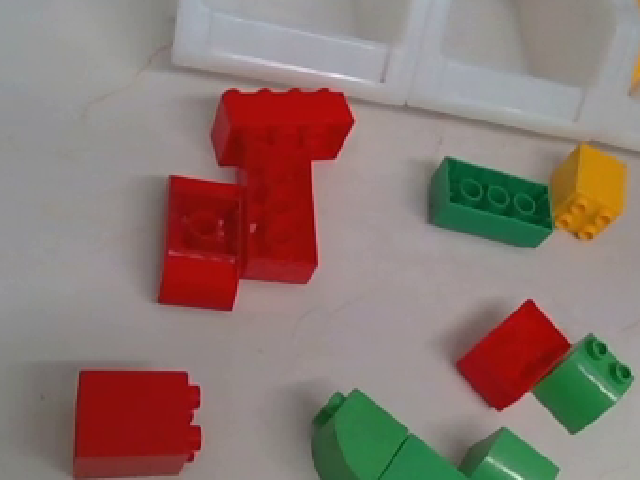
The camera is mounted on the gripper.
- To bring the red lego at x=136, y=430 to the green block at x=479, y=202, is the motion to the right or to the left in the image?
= right
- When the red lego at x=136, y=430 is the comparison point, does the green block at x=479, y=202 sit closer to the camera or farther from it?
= farther
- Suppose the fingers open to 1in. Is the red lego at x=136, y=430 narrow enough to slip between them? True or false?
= false
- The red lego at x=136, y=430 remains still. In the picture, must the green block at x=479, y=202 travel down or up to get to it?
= down
